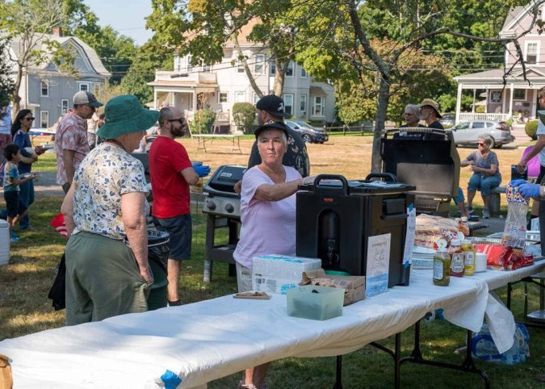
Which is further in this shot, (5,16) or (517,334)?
(5,16)

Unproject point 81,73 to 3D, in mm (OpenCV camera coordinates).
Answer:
(-16864, -10683, 69438)

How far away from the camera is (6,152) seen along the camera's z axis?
10.5 meters

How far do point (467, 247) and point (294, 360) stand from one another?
1.78 m

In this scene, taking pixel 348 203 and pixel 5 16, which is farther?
pixel 5 16

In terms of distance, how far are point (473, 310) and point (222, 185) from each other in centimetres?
415

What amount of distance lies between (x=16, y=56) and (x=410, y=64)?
35.2 m

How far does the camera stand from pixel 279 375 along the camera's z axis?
5.49 m

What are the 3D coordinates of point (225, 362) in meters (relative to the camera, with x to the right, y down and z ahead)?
(-0.16, 0.58, 2.72)

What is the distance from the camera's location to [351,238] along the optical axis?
383 cm

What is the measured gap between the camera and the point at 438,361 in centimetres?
563

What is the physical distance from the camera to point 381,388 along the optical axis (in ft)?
17.4

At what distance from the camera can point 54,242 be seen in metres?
10.5

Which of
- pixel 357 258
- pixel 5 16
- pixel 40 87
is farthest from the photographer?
pixel 40 87

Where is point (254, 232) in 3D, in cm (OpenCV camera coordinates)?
(-10, 22, 452)

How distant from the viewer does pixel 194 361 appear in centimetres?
261

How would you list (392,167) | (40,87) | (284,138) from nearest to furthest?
1. (284,138)
2. (392,167)
3. (40,87)

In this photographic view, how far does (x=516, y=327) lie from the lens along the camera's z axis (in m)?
5.96

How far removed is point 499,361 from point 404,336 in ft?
2.95

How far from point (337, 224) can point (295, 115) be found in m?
57.4

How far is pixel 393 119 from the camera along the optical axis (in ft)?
151

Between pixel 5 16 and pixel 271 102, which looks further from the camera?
pixel 5 16

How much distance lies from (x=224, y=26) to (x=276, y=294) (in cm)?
792
